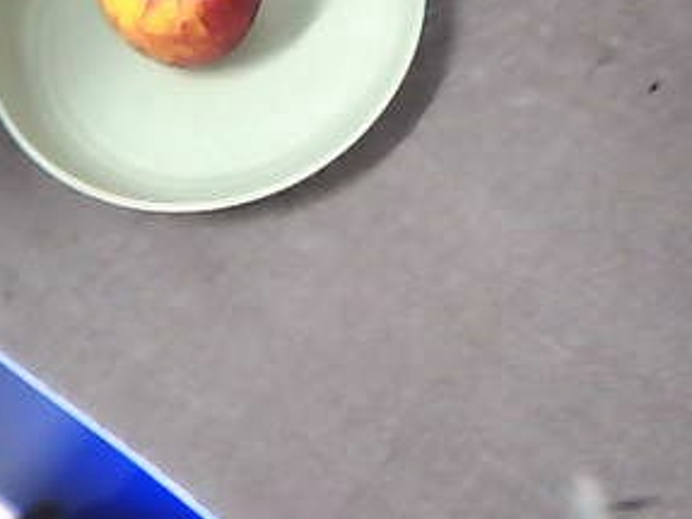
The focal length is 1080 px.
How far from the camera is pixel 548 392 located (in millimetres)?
431

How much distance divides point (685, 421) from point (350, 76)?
0.664 ft

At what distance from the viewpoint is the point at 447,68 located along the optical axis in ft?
1.607

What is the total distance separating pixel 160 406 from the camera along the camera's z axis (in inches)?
17.51

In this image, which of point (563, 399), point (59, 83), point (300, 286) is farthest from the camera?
point (59, 83)

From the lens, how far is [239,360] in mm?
449

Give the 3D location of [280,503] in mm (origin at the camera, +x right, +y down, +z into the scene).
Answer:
(-26, 97, 425)

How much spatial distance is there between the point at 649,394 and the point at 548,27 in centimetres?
17.1

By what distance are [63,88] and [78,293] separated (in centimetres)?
9.7

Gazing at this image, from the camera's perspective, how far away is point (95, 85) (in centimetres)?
49.7

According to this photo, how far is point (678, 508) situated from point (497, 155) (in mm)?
163

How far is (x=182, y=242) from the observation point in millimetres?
471

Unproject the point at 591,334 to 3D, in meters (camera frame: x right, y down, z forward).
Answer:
(0.099, 0.030, 0.438)

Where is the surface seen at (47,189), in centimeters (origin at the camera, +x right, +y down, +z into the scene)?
(-13.4, -3.1, 48.7)

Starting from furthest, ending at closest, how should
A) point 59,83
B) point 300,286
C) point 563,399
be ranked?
point 59,83 > point 300,286 > point 563,399

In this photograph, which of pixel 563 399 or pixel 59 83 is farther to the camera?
pixel 59 83

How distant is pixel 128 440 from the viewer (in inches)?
17.33

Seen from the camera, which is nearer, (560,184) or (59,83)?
(560,184)

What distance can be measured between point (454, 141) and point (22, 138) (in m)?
0.186

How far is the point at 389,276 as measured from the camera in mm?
457

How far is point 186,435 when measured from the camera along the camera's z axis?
0.439 meters

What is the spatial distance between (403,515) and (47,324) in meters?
0.173

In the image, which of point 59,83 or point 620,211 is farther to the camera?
point 59,83
